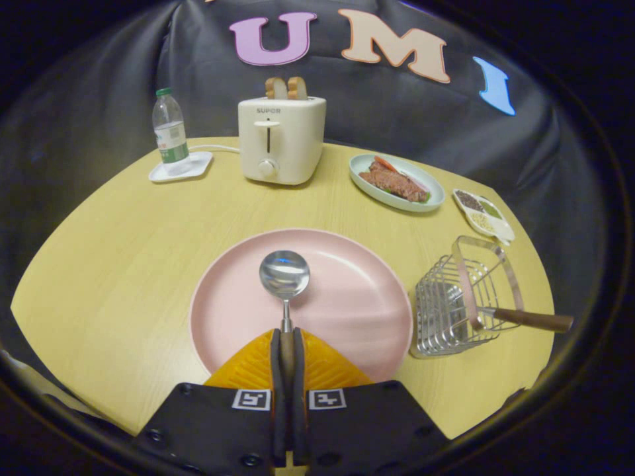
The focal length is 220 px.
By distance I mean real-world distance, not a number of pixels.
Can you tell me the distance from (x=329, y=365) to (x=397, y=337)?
0.409ft

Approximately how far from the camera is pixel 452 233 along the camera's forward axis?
1.126ft

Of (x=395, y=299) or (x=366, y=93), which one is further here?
(x=366, y=93)

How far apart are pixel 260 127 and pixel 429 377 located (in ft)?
1.388

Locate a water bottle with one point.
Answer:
[170, 131]

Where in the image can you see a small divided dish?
[483,213]

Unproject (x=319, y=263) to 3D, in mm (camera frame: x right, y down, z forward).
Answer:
(3, 34, 252)

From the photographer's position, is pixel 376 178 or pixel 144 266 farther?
pixel 376 178

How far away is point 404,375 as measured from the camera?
165mm

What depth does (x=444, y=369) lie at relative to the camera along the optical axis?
0.167m

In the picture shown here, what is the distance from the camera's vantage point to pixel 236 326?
0.598ft

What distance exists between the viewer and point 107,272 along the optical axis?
0.639 ft

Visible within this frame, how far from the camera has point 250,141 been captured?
308mm

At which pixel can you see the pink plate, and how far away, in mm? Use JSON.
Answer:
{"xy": [352, 297], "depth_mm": 225}

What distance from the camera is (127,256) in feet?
0.730

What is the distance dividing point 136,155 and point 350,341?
3.303ft

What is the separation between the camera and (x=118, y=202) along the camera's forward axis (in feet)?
0.993

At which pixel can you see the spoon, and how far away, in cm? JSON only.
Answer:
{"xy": [284, 274], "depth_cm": 19.3}

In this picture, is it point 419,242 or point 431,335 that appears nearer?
point 431,335

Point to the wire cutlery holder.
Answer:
[447, 310]

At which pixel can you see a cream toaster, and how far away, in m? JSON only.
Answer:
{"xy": [280, 139], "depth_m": 0.298}

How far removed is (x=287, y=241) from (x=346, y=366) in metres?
0.188

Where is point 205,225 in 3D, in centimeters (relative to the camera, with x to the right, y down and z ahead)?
(-16.1, -2.2, 28.4)
